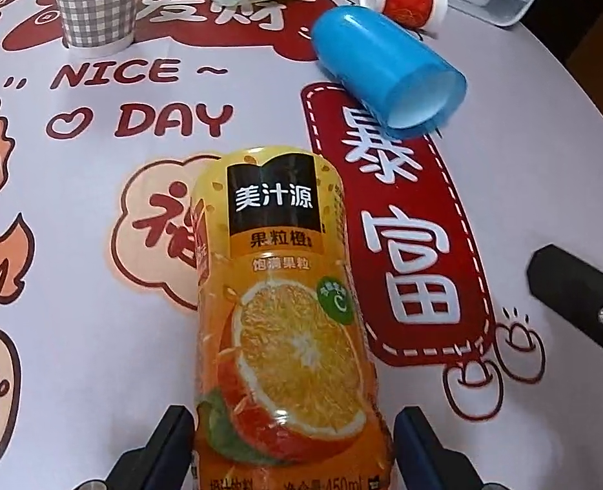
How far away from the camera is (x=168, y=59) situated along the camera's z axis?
0.258m

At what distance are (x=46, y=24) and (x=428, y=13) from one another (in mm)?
373

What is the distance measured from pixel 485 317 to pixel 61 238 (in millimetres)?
223

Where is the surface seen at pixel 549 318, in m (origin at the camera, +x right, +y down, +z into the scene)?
(0.160, 0.040, 0.217)

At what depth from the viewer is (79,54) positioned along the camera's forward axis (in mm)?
241

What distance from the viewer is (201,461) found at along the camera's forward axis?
0.095m

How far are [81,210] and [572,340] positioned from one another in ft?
0.991

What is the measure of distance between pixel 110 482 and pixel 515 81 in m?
0.533

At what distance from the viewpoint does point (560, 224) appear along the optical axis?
0.906ft

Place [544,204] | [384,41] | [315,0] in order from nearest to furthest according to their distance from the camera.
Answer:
[384,41]
[544,204]
[315,0]

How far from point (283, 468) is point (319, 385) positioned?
0.078 ft

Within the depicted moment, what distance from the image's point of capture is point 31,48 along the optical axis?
0.806ft

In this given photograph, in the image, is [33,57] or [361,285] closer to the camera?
[361,285]

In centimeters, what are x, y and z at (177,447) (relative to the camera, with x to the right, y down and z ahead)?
(-3.3, 5.2, 9.0)

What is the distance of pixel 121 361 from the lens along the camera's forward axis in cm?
14.3

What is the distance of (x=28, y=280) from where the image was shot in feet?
0.493

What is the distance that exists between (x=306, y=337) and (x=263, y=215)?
0.044m

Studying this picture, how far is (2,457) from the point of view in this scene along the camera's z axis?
4.23 inches

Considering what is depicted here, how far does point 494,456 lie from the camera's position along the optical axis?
0.522 feet

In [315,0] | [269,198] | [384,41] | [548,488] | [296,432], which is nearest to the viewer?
[296,432]

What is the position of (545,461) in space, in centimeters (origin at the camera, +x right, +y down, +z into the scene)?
(13.7, 11.1, 16.4)

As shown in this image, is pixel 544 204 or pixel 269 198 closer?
pixel 269 198

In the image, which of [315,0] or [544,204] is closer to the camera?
[544,204]
